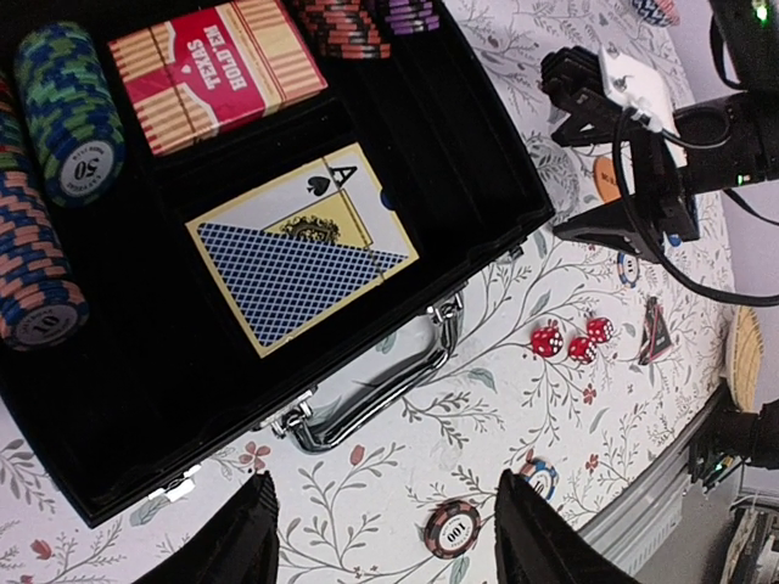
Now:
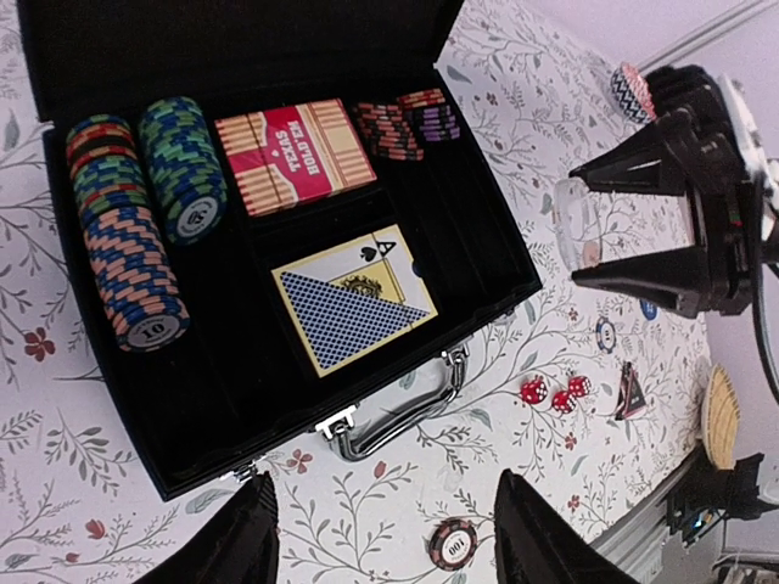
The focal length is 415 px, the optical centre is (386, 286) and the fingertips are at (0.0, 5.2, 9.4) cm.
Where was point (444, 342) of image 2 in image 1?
[429, 295]
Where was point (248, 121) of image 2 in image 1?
[152, 35]
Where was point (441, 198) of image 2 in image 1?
[418, 105]
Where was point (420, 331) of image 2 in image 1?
[395, 283]
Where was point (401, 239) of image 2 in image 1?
[363, 161]
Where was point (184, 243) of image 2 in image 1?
[80, 204]
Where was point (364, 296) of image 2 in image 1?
[315, 243]
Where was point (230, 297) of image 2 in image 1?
[138, 266]
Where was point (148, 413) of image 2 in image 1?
[59, 424]
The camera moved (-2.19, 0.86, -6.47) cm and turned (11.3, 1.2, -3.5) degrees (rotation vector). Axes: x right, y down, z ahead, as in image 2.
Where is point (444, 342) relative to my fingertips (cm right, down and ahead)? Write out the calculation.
Match in image 1: (429, 295)
Lens distortion: small
Corrected for the turn = (429, 295) rotated by (-11.3, -1.2, 3.5) degrees = (418, 381)
Shift in y = 381 − 342 = 39 px
Pixels from centre = 381 − 286 = 95 px
Depth = (focal length × move down − pixels from centre × move ahead) ÷ shift = (415 × 0.86 − 95 × (-6.47)) ÷ 39 = (356.9 − (-614.65)) ÷ 39 = 971.55 ÷ 39 = 24.9 cm
Right of the camera = (x − centre x) × depth ÷ focal length = (444 − 386) × 24.9 ÷ 415 = 3.5 cm
Down from the camera = (y − centre y) × depth ÷ focal length = (342 − 286) × 24.9 ÷ 415 = 3.4 cm
From the fingertips = (right, down, depth) − fingertips = (3.5, 3.4, 24.9) − (0.0, 5.2, 9.4) = (3.5, -1.8, 15.5) cm
Between the fingers? no
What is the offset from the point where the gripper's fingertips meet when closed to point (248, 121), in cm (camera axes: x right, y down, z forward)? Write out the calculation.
Match in image 1: (152, 35)
Lens distortion: too large to triangulate
Estimated depth ≈ 23.0 cm
Right of the camera ≈ -8.4 cm
Down from the camera ≈ -10.1 cm
From the fingertips = (right, down, depth) − fingertips = (-8.4, -10.1, 23.0) − (0.0, 5.2, 9.4) = (-8.4, -15.3, 13.6) cm
Between the fingers? no
